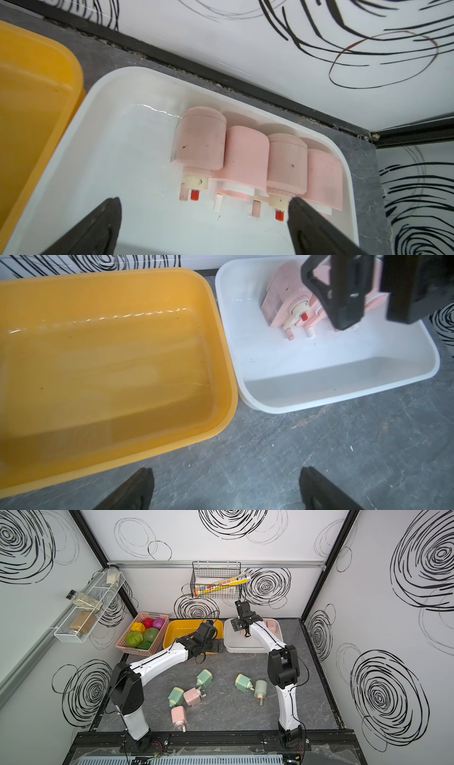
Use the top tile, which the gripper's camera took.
**Question:** Operator check: the white storage box at (111,141) left or right of TCP?
**Answer:** left

**Question:** Is the white storage box at (111,141) still farther away than 20 centimetres along the line the tool tip is pointing? (Y/N)
**Answer:** N

